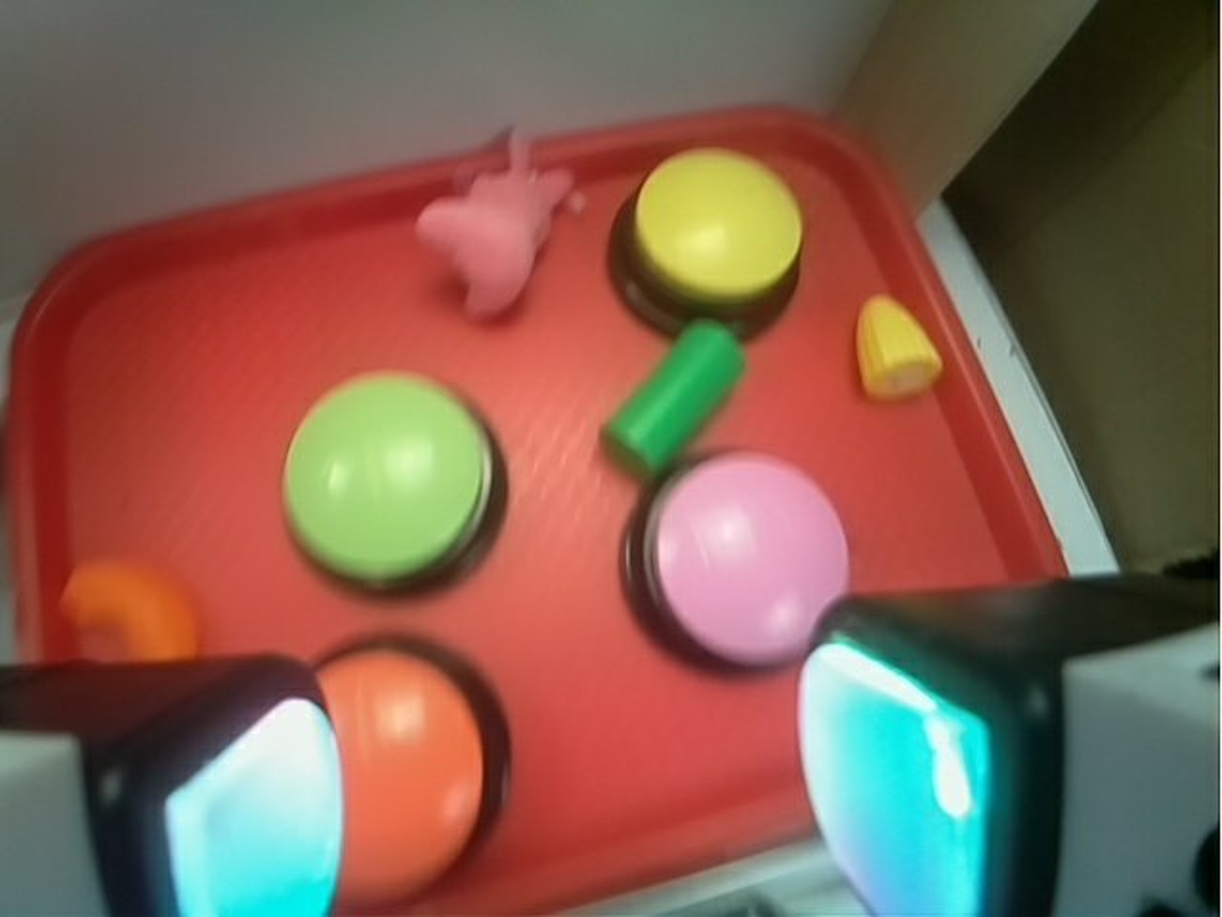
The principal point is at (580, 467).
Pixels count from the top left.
Compute the position of the green cylinder relative to the camera in millimeters. Axis convention: x forward, y left, z up.
Answer: (248, -48, 39)
